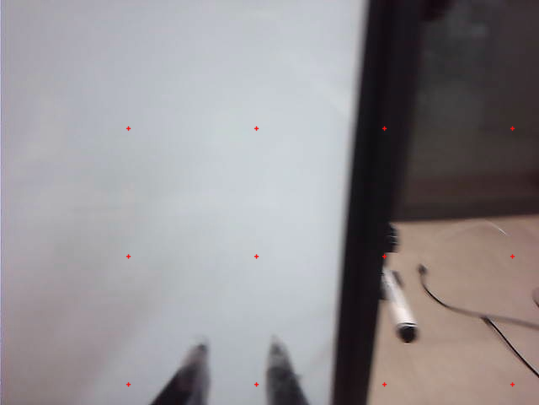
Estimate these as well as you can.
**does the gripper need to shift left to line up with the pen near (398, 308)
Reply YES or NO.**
NO

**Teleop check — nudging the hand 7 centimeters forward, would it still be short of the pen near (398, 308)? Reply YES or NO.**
YES

